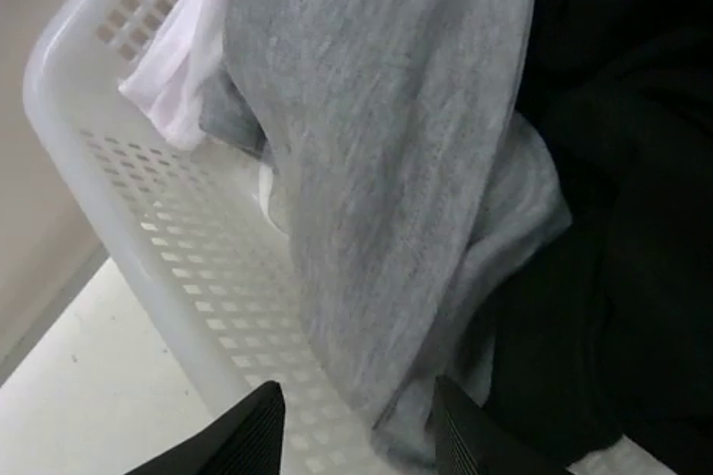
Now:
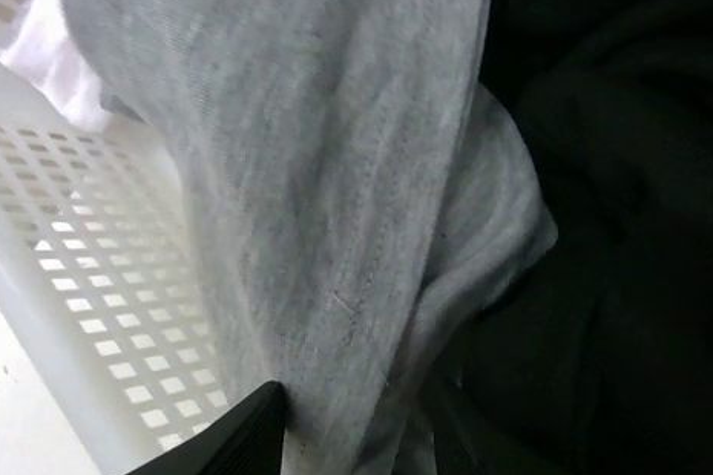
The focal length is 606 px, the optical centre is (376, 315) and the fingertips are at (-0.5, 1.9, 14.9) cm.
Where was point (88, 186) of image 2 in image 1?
[180, 191]
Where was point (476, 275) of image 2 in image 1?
[510, 238]
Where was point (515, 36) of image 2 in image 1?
[544, 71]
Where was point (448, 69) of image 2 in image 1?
[496, 89]
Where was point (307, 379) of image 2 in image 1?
[380, 303]
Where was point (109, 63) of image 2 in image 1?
[251, 72]
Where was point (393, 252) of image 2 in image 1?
[450, 213]
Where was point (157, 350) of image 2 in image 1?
[240, 314]
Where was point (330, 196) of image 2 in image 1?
[407, 170]
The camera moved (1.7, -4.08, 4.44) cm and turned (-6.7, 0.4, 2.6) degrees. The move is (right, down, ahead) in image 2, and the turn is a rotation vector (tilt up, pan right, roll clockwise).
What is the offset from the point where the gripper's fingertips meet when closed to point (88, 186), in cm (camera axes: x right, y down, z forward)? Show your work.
In image 1: (180, 191)
Lens distortion: small
Without the rotation = (180, 191) rotated by (6.7, -0.4, -2.6) degrees = (162, 124)
Disparity in x = 162 - 88 = 74 px
Pixels from centre = 162 - 376 = -214 px
Depth = (focal length * move right - pixels from centre * move ahead) / disparity = (606 * 1.7 - (-214) * 4.44) / 74 = (1030.2 - (-950.16)) / 74 = 1980.36 / 74 = 26.8 cm
Right of the camera ≈ -12.9 cm
Down from the camera ≈ -5.8 cm
From the fingertips = (right, down, depth) - fingertips = (-12.9, -5.8, 26.8) - (-0.5, 1.9, 14.9) = (-12.4, -7.7, 11.9) cm
Is that point where the fingertips would close? no
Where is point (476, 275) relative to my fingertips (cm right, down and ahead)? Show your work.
In image 1: (510, 238)
Lens distortion: small
Without the rotation = (510, 238) rotated by (6.7, -0.4, -2.6) degrees = (503, 159)
Disparity in y = 159 - 275 = -116 px
Pixels from centre = 159 - 315 = -156 px
Depth = (focal length * move down - pixels from centre * move ahead) / disparity = (606 * (-4.08) - (-156) * 4.44) / (-116) = (-2472.48 - (-692.64)) / (-116) = -1779.84 / (-116) = 15.3 cm
Right of the camera = (x - centre x) * depth / focal length = (476 - 376) * 15.3 / 606 = 2.5 cm
Down from the camera = (y - centre y) * depth / focal length = (275 - 315) * 15.3 / 606 = -1.0 cm
From the fingertips = (right, down, depth) - fingertips = (2.5, -1.0, 15.3) - (-0.5, 1.9, 14.9) = (3.0, -2.9, 0.4) cm
Is that point where the fingertips would close? no
